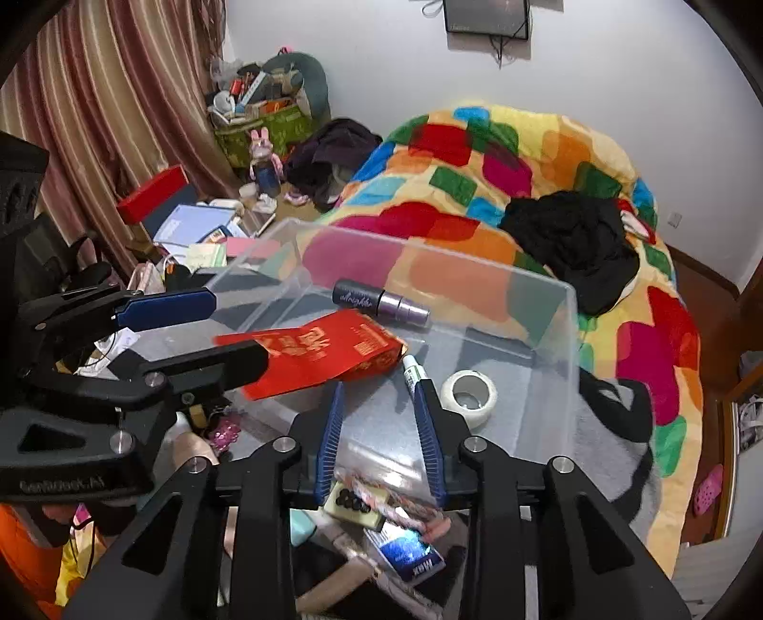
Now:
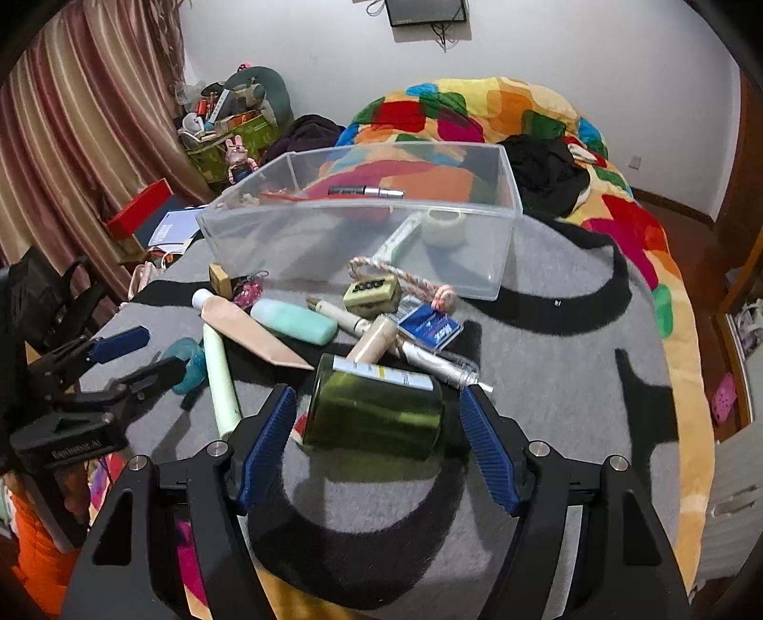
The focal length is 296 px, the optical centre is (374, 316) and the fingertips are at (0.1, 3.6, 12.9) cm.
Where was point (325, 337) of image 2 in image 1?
[300, 539]
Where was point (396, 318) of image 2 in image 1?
[378, 540]
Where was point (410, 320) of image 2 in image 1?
[392, 546]
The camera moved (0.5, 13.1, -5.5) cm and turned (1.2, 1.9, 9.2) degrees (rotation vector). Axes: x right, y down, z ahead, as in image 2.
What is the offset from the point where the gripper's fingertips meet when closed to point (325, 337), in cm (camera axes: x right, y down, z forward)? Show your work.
Same point in image 1: (300, 539)
Lens distortion: too large to triangulate
Depth by eye ≈ 18.6 cm
Right of the camera = (x − centre x) × depth / focal length = (325 − 374) × 18.6 / 296 = -3.1 cm
Down from the camera = (y − centre y) × depth / focal length = (337 − 316) × 18.6 / 296 = 1.3 cm
From the fingertips = (right, down, depth) − fingertips = (-3.1, 1.3, 18.6) − (0.1, 3.6, 12.9) = (-3.2, -2.3, 5.7) cm
Is that point where the fingertips would close? no
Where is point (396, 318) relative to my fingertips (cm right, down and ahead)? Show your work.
Same point in image 1: (378, 540)
Lens distortion: too large to triangulate
Depth by eye ≈ 19.0 cm
Right of the camera = (x − centre x) × depth / focal length = (396 − 374) × 19.0 / 296 = 1.4 cm
Down from the camera = (y − centre y) × depth / focal length = (318 − 316) × 19.0 / 296 = 0.1 cm
From the fingertips = (right, down, depth) − fingertips = (1.4, 0.1, 19.0) − (0.1, 3.6, 12.9) = (1.3, -3.5, 6.1) cm
Is that point where the fingertips would close? no
